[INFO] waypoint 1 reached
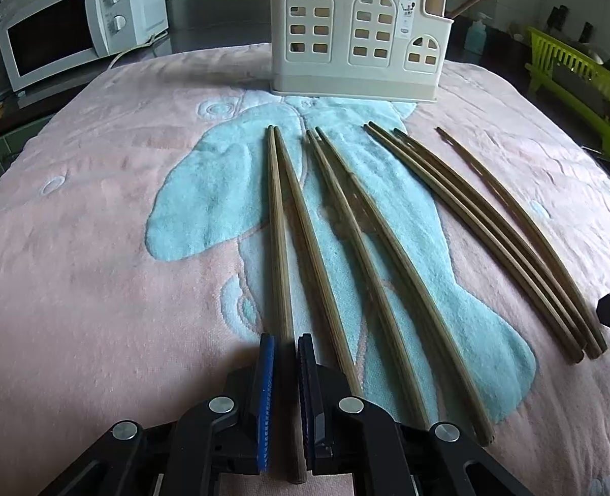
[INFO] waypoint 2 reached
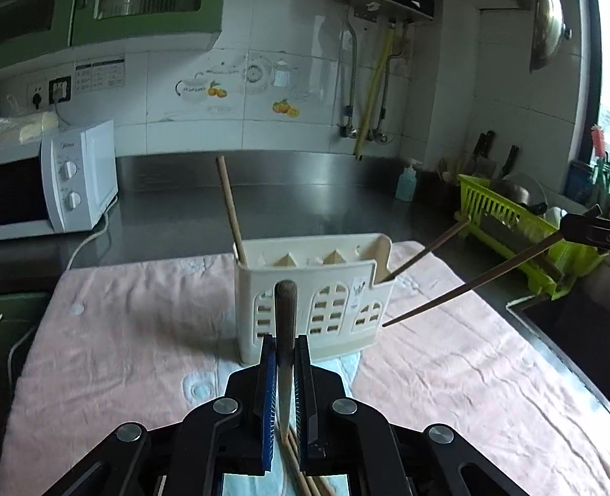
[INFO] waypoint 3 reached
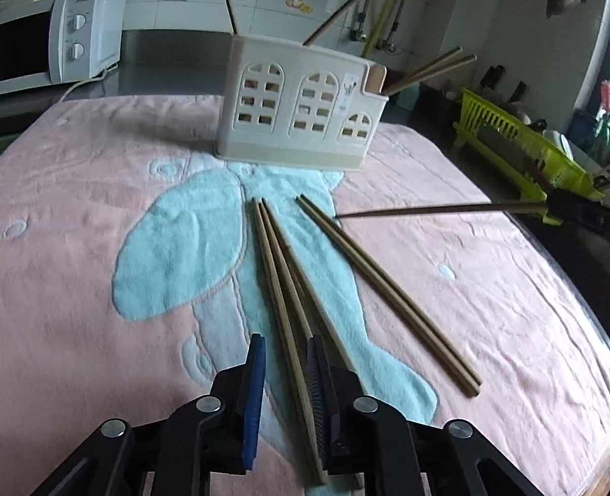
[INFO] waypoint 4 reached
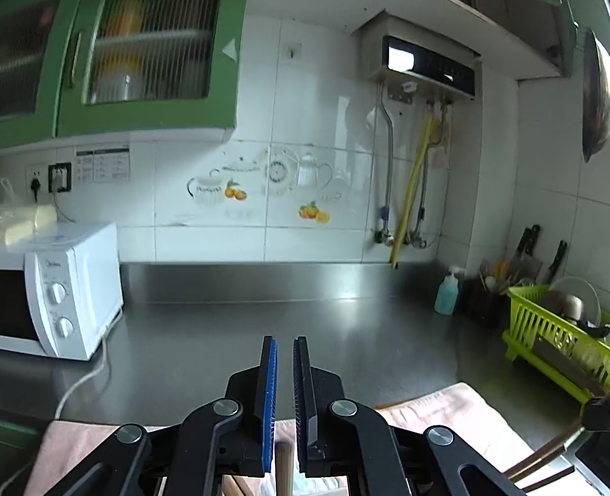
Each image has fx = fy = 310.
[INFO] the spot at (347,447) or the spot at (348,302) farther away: spot at (348,302)
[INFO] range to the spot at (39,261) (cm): 43.4
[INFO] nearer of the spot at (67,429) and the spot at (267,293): spot at (67,429)
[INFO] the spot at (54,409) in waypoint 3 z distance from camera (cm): 10.7
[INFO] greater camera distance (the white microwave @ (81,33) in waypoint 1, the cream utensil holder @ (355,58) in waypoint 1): white microwave
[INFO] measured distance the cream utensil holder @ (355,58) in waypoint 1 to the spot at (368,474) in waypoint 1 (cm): 32.4
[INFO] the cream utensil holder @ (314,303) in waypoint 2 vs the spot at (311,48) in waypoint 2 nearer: cream utensil holder @ (314,303) in waypoint 2
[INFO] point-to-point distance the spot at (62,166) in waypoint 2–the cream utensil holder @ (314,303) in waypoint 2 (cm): 63.7
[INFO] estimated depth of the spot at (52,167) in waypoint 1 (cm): 21.1
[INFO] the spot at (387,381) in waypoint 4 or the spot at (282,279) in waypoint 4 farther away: spot at (282,279) in waypoint 4
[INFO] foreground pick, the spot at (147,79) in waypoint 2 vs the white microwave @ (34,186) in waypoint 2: white microwave @ (34,186) in waypoint 2
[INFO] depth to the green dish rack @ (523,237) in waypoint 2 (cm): 65.4
